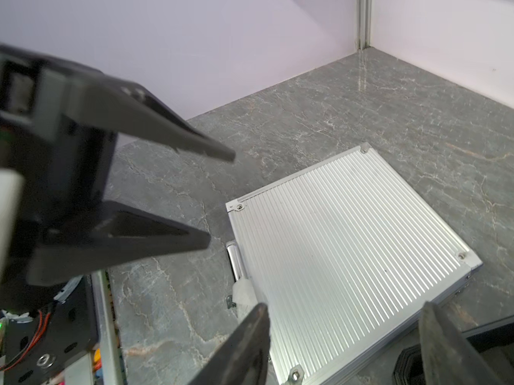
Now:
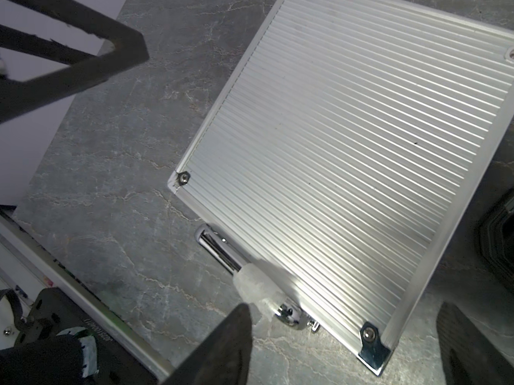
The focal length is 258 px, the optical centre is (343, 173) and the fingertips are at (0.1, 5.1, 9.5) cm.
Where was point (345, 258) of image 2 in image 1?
[307, 314]
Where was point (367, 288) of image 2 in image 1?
[311, 342]
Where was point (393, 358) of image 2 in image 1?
out of view
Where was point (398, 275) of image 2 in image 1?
[334, 345]
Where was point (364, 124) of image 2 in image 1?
[361, 242]
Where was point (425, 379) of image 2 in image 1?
out of view
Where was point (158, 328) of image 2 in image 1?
[131, 298]
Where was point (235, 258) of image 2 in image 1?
[241, 272]
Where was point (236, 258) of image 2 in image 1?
[242, 273]
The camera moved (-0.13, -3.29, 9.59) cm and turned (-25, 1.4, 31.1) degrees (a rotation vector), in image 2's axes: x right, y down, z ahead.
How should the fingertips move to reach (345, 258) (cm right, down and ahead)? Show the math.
In image 1: (307, 314)
Lens distortion: small
Without the rotation = (307, 314) rotated by (25, -1.4, -31.1) degrees = (346, 194)
Shift in y = 194 − 258 = -64 px
Pixels from centre = 194 − 173 = 21 px
Depth = (focal length × move down − pixels from centre × move ahead) ÷ shift = (258 × (-3.29) − 21 × 9.59) ÷ (-64) = (-848.82 − 201.39) ÷ (-64) = -1050.21 ÷ (-64) = 16.4 cm
Right of the camera ≈ 0.1 cm
Down from the camera ≈ 5.1 cm
Offset = (right, down, depth) − fingertips = (0.1, 5.1, 16.4) − (0.1, 5.1, 9.5) = (0.0, 0.0, 6.9) cm
Would closing now pinch that exact spot? no
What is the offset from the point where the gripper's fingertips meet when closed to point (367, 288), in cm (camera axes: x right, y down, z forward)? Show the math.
In image 1: (311, 342)
Lens distortion: small
Without the rotation = (311, 342) rotated by (25, -1.4, -31.1) degrees = (361, 210)
Shift in y = 210 − 288 = -78 px
Pixels from centre = 210 − 173 = 37 px
Depth = (focal length × move down − pixels from centre × move ahead) ÷ shift = (258 × (-3.29) − 37 × 9.59) ÷ (-78) = (-848.82 − 354.83) ÷ (-78) = -1203.65 ÷ (-78) = 15.4 cm
Right of the camera ≈ 1.4 cm
Down from the camera ≈ 6.4 cm
Offset = (right, down, depth) − fingertips = (1.4, 6.4, 15.4) − (0.1, 5.1, 9.5) = (1.3, 1.3, 5.9) cm
Would closing now pinch that exact spot? no
